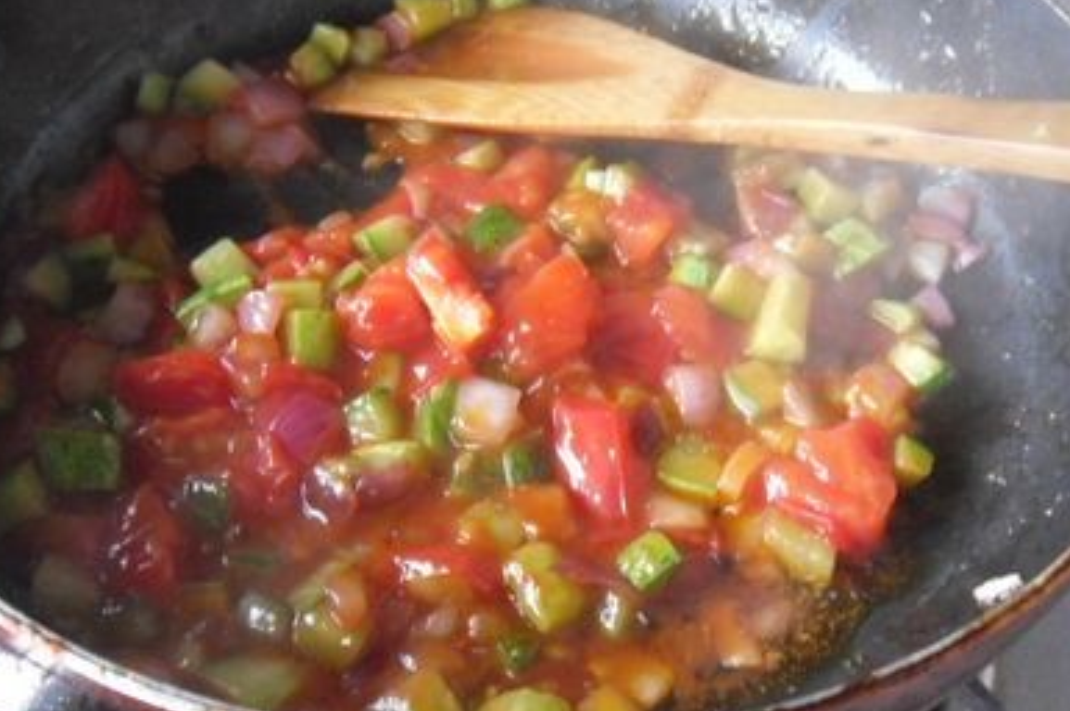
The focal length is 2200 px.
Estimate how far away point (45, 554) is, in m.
0.489
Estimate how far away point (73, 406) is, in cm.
52.2
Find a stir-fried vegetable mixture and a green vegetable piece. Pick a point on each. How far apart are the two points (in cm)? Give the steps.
Stir-fried vegetable mixture: at (451, 412), depth ≈ 51.1 cm
Green vegetable piece: at (254, 679), depth ≈ 46.7 cm
Difference across the image ≈ 6.8 cm
Depth difference = 51.1 - 46.7 = 4.4 cm
Straight-line distance = √(difference across the image² + depth difference²) = √(6.8² + 4.4²) = 8.1 cm
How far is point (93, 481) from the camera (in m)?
0.501
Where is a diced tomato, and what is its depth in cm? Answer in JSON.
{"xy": [837, 484], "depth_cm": 49.4}
